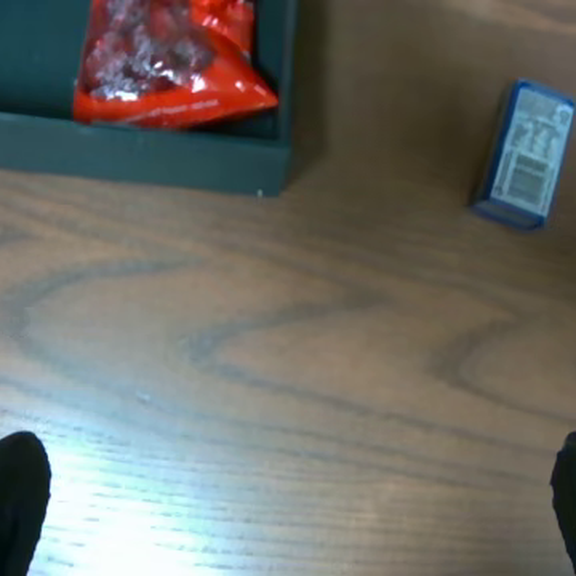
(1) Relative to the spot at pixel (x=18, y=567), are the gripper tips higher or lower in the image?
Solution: higher
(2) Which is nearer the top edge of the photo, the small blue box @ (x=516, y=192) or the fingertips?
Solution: the small blue box @ (x=516, y=192)
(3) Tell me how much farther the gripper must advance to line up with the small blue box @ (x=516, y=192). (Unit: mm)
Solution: 210
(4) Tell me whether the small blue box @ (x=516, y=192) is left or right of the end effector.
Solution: right
